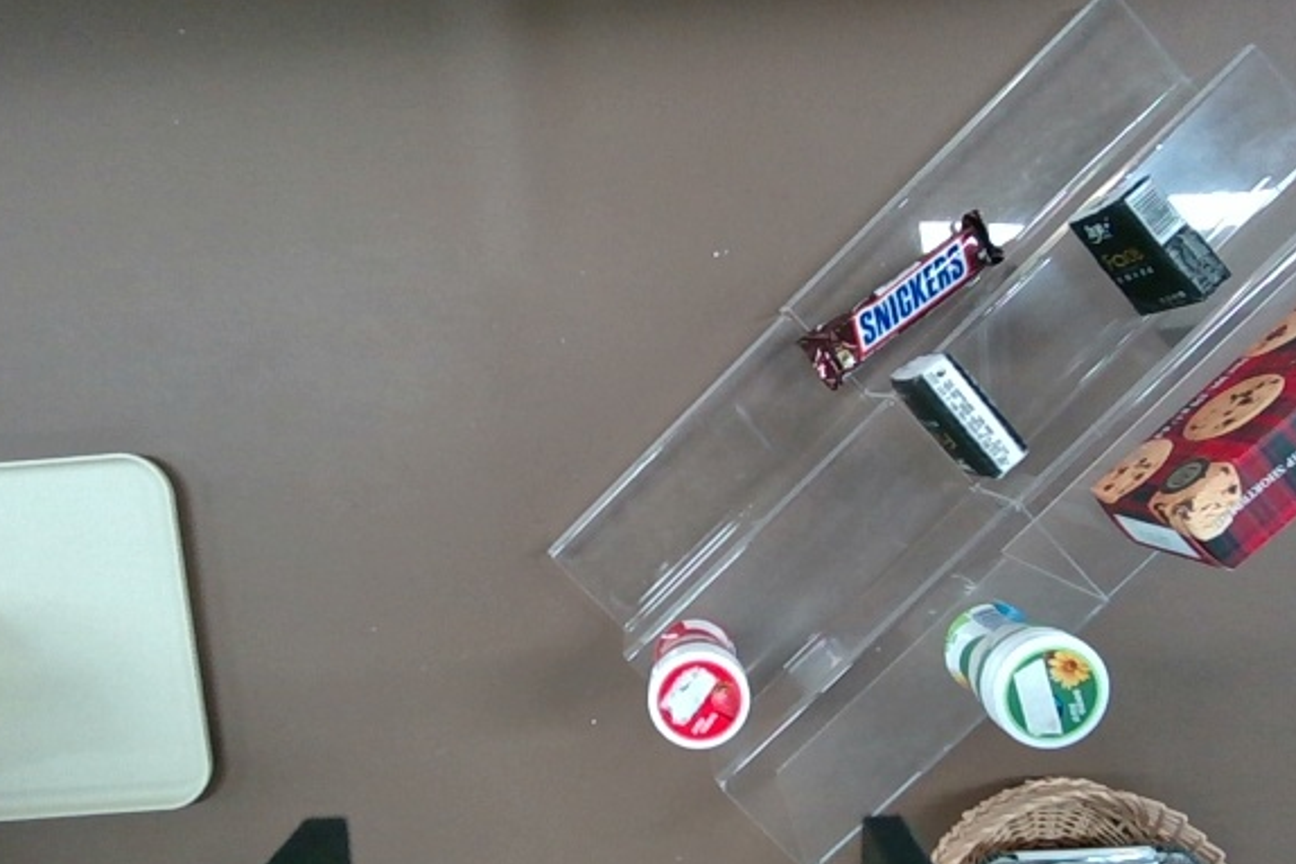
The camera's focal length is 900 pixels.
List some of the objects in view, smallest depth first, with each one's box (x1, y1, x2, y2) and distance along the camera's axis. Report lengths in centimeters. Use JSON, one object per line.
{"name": "white plastic bottle", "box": [946, 602, 1109, 749], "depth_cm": 37.8}
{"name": "white plastic bottle", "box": [648, 620, 750, 749], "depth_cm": 43.0}
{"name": "chocolate candy bar", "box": [892, 354, 1027, 478], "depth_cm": 45.5}
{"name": "small black box", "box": [1070, 178, 1231, 316], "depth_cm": 45.6}
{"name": "chocolate candy bar", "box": [799, 210, 1002, 388], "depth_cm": 52.9}

